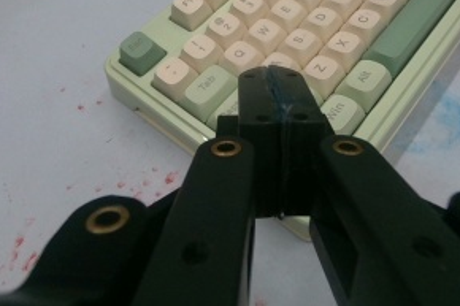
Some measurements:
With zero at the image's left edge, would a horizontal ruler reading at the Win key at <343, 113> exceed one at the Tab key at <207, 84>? Yes
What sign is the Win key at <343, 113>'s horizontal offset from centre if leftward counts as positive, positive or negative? Negative
